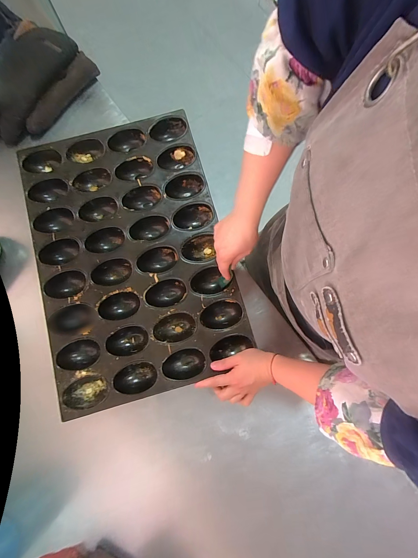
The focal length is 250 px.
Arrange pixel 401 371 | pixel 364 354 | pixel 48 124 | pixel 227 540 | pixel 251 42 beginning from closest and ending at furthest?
pixel 401 371, pixel 364 354, pixel 227 540, pixel 48 124, pixel 251 42

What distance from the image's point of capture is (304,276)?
26.8 centimetres

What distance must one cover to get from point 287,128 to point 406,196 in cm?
23.6

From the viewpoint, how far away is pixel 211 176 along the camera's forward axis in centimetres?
149.9

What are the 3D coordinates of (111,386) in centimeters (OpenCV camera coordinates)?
(-19.3, 21.2, 48.7)

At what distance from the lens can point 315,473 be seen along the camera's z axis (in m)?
0.523

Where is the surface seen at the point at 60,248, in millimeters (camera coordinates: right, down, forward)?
(-324, -67, 539)

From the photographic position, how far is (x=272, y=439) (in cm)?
52.0

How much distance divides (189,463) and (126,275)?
1.370ft

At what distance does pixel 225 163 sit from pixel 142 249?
3.832 ft

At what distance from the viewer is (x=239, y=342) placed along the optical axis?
0.544 m

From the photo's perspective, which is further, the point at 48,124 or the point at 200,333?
the point at 48,124

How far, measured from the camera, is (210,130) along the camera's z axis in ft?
4.714

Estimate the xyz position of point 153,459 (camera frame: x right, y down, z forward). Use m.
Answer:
(-0.115, 0.370, 0.503)

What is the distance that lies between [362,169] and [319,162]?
1.87 inches

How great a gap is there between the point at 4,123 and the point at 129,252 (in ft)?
1.375

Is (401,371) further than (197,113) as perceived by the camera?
No

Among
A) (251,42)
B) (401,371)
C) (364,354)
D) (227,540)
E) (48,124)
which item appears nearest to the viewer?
(401,371)

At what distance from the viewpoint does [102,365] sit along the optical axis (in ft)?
1.610

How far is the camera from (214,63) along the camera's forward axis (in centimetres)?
136.8

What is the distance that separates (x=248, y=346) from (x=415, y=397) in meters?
0.371

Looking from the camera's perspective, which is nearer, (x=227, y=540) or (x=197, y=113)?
(x=227, y=540)

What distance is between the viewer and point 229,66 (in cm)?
137.0
